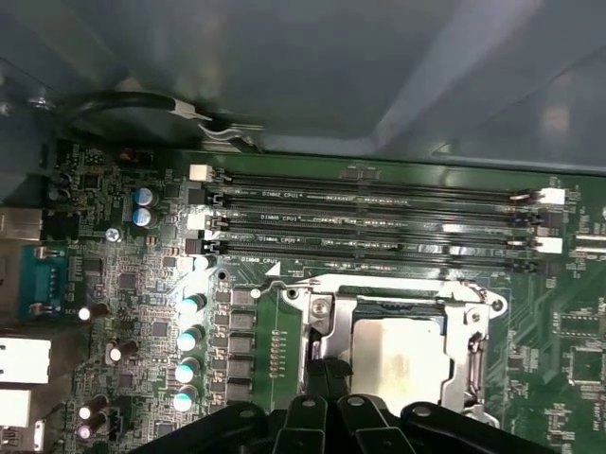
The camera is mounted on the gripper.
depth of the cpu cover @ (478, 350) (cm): 16.6
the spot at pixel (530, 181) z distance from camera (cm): 17.2
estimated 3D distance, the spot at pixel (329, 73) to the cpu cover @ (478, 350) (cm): 13.7
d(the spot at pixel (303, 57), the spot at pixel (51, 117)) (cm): 9.2
